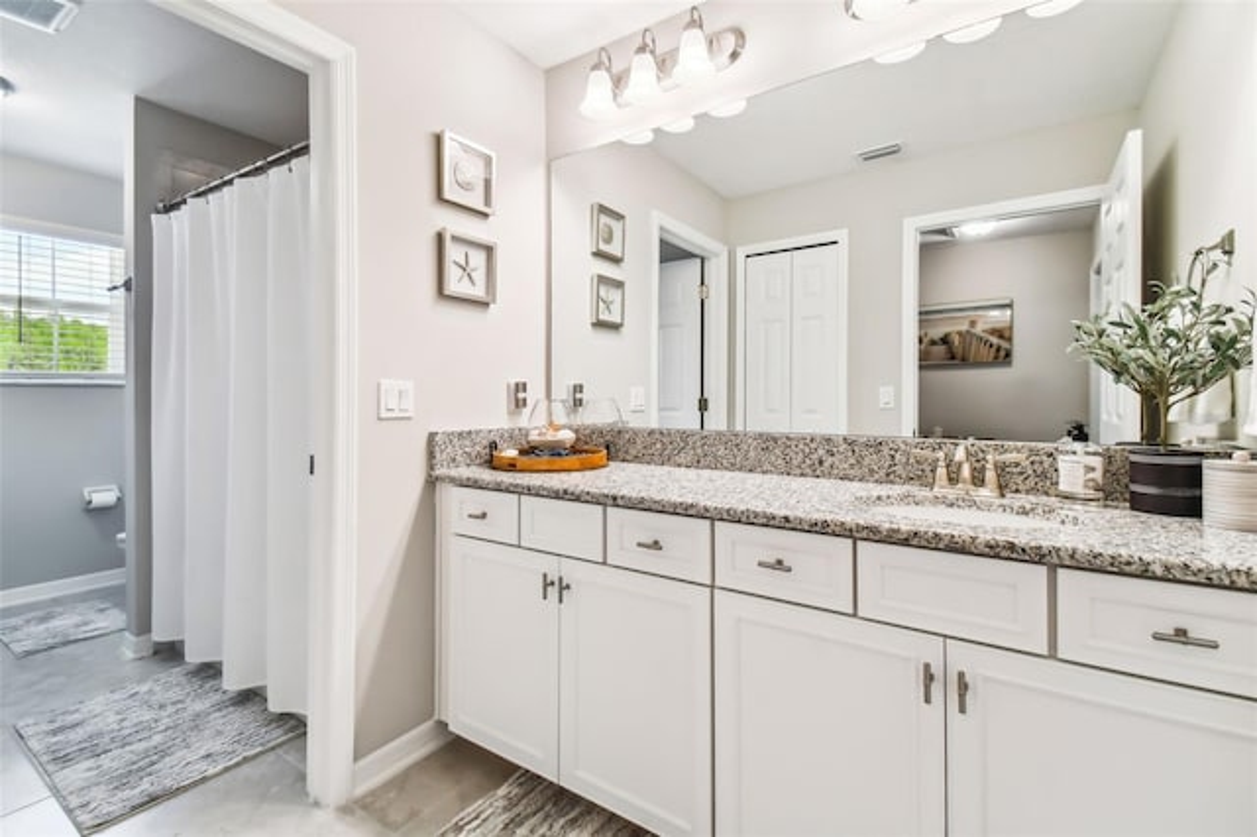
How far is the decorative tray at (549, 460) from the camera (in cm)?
190.7
